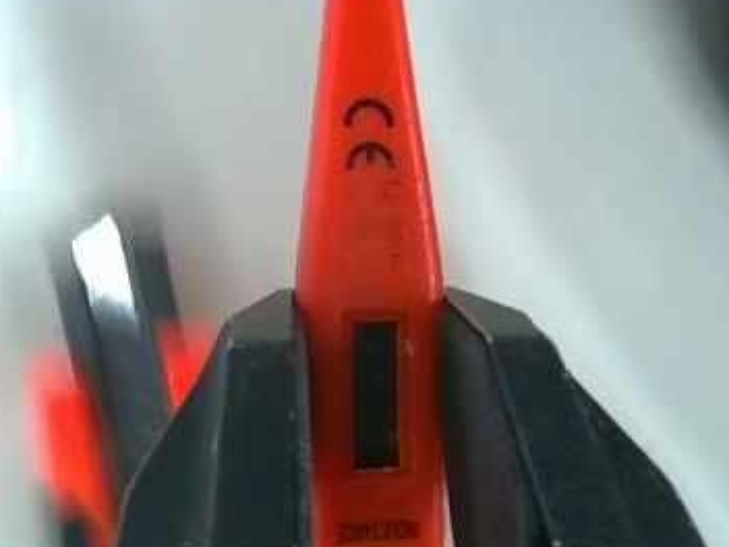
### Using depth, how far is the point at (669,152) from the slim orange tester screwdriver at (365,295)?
I get 0.075 meters.

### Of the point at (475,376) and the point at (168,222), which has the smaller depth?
The point at (475,376), by the look of it.

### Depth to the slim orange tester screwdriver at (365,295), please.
Its depth is about 0.089 meters.

